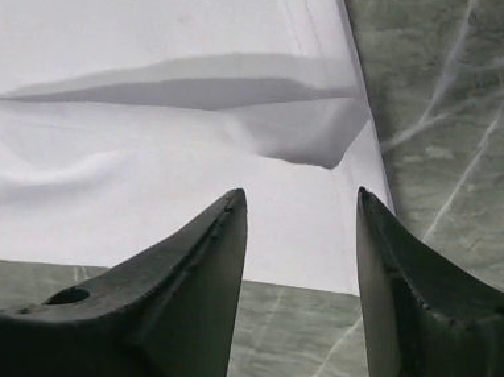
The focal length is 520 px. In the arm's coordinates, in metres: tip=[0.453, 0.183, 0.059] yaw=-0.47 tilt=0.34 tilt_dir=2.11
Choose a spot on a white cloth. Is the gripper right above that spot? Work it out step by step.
White cloth: at (120, 46)
Spot straight below the gripper: (326, 141)
Error right in the image ≈ -0.077 m
Error up in the image ≈ 0.018 m
Image right, in the arm's axes = (cos(yaw), sin(yaw)) = (cos(-0.47), sin(-0.47)) = (0.892, -0.453)
Image up, in the arm's axes = (-sin(yaw), cos(yaw)) = (0.453, 0.892)
Move = error right × image right + error up × image up = -0.077 × (0.892, -0.453) + 0.018 × (0.453, 0.892) = (-0.061, 0.051) m
Target = tip + move = (0.453, 0.183) + (-0.061, 0.051) = (0.392, 0.234) m
Distance to move = √((-0.061)² + 0.051²) = 0.080 m
Lined up (within 0.02 m)? 0.080 ≥ 0.02, so no
